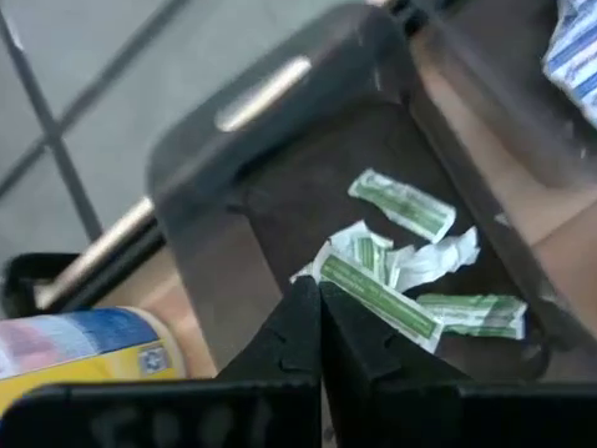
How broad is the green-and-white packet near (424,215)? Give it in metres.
roughly 0.023 m
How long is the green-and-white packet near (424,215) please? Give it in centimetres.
roughly 6.0 cm
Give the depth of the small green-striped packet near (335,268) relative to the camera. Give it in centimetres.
roughly 23.3 cm
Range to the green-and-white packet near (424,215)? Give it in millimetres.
roughly 224 mm
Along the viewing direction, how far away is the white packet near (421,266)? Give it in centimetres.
roughly 22.1 cm
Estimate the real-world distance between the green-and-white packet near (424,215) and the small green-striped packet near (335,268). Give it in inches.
roughly 2.3 in
